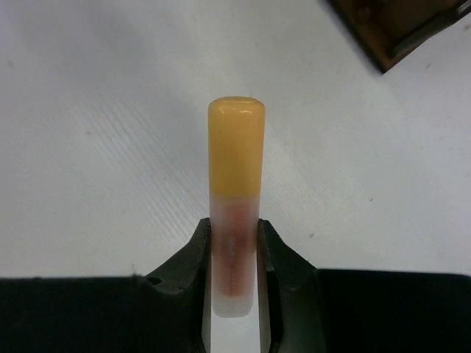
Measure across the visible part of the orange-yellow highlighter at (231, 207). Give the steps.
Physical size ≈ 2.2 cm
Endpoints: (210, 207), (258, 207)
Size in the image = 258 - 210 = 48 px
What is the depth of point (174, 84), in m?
0.25
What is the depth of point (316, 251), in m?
0.27
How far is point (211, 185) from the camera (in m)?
0.12
